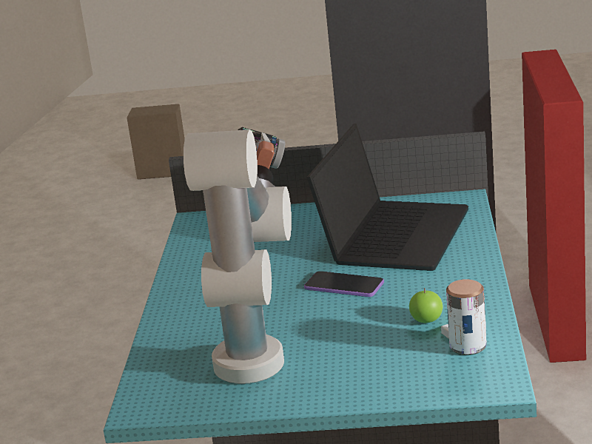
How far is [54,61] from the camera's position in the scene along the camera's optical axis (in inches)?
274.67

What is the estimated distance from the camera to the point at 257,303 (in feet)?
7.079

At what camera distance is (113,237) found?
17.149ft

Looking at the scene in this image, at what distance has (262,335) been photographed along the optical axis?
2210 mm

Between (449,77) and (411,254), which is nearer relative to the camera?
(411,254)

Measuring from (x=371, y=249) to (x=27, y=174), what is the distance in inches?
146.49

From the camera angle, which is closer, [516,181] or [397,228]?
[397,228]

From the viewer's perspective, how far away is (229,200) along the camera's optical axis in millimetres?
2086

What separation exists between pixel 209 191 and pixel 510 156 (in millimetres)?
3683

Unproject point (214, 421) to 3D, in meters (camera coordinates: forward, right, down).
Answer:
(2.100, -0.138, 0.337)

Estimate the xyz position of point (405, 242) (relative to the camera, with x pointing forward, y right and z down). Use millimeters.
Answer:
(2637, 233, 43)

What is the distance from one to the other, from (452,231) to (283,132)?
11.787 feet

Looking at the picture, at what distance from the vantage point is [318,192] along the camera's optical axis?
2558mm

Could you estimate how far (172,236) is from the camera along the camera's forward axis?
2824 mm

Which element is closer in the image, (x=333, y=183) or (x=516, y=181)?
(x=333, y=183)

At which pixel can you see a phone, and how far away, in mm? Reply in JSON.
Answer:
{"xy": [344, 283], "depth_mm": 2499}

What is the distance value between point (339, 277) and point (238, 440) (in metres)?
0.911

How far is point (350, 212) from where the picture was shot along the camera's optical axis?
2691mm
